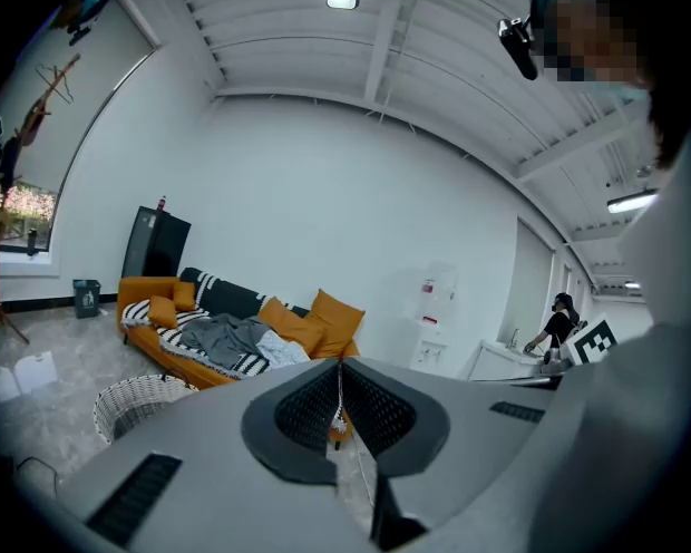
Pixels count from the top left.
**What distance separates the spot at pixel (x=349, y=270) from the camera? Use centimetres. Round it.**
About 135 centimetres

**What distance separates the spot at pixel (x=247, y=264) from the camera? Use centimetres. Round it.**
About 128 centimetres

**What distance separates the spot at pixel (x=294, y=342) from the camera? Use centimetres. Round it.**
About 89 centimetres

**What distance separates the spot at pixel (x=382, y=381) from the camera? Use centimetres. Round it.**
About 8 centimetres

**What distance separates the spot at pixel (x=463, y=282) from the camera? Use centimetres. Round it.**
About 144 centimetres

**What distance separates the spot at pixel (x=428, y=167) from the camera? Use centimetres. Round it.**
About 143 centimetres

